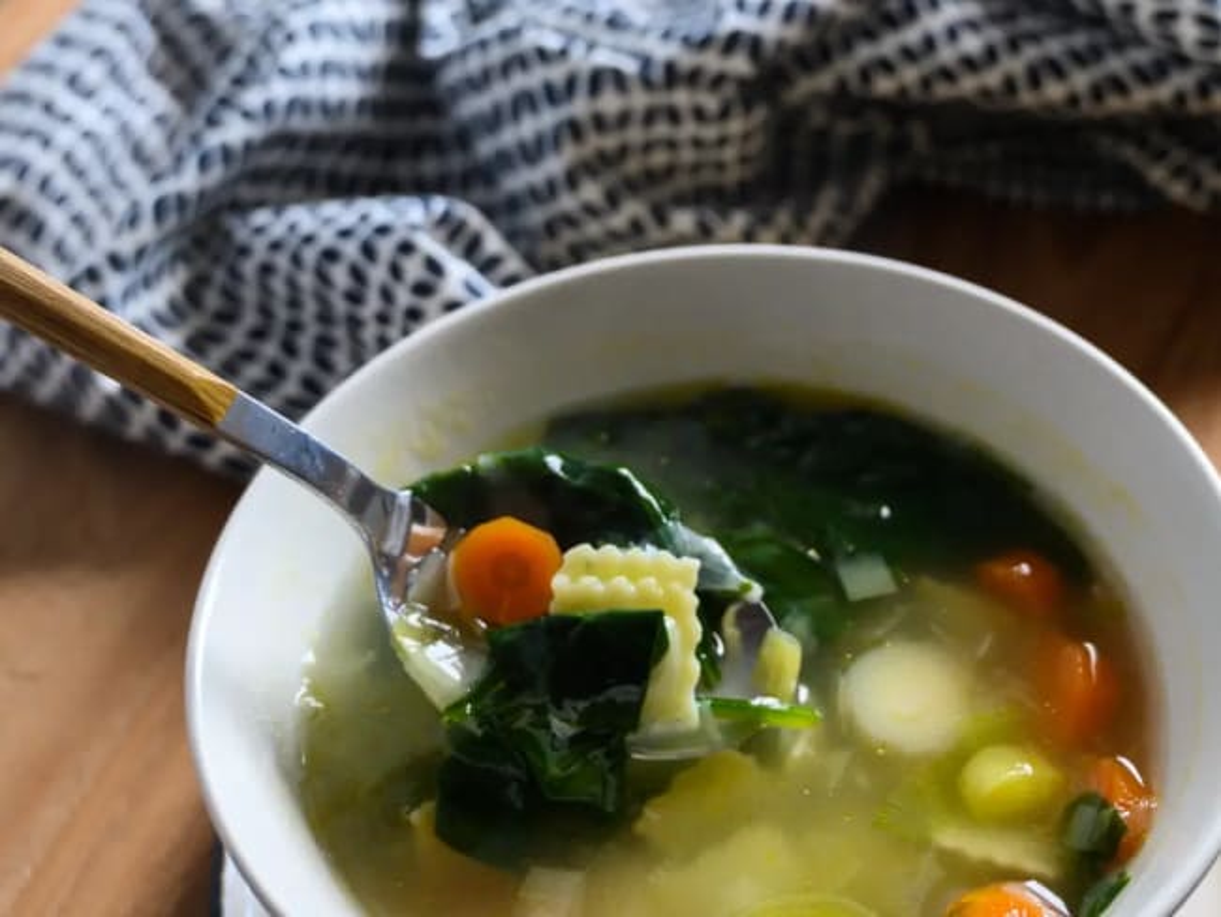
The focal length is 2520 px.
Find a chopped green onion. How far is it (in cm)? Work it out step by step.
Pixel: (763, 713)
Opposite edges: (709, 705), (818, 718)
Span in pixels = √((818 − 709)² + (718 − 705)²) = 110 px
True span ≈ 1.6 cm
Distance from the camera = focal length × true span / span in pixels = 2520 × 1.6 / 110 = 36.7 cm
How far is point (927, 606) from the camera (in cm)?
39.8
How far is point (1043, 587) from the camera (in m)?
0.40
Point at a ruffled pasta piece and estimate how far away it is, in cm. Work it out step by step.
Pixel: (643, 594)
Opposite edges: (600, 547), (697, 724)
Span in pixels = √((697 − 600)² + (724 − 547)²) = 202 px
True span ≈ 2.9 cm
Distance from the camera = focal length × true span / span in pixels = 2520 × 2.9 / 202 = 36.2 cm
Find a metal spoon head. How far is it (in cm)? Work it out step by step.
Pixel: (464, 660)
Opposite edges: (374, 581), (746, 735)
Span in pixels = √((746 − 374)² + (735 − 581)²) = 403 px
True span ≈ 6.1 cm
Distance from the camera = focal length × true span / span in pixels = 2520 × 6.1 / 403 = 38.1 cm
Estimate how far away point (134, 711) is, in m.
0.41
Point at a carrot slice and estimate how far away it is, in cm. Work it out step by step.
Pixel: (504, 570)
Opposite edges: (459, 596), (555, 543)
Span in pixels = √((555 − 459)² + (596 − 543)²) = 110 px
True span ≈ 1.6 cm
Distance from the camera = focal length × true span / span in pixels = 2520 × 1.6 / 110 = 36.7 cm
